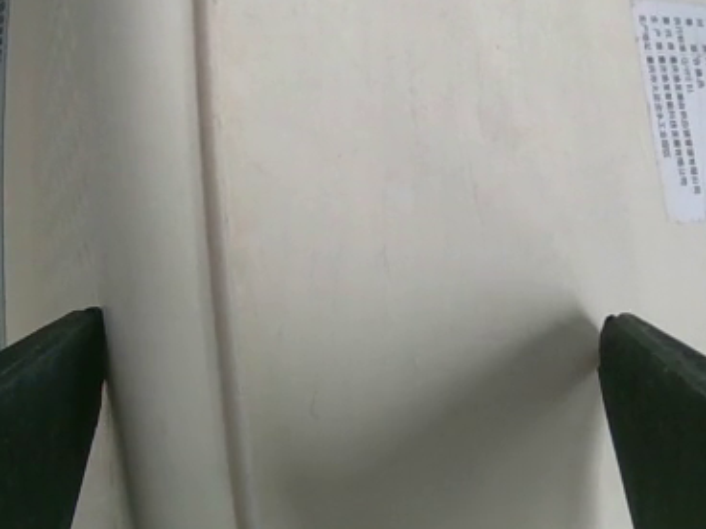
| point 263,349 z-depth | 0.125 m |
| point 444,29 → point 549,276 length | 0.049 m |
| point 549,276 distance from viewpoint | 0.150 m |
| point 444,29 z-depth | 0.149 m |
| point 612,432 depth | 0.145 m |
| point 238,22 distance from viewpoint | 0.131 m |
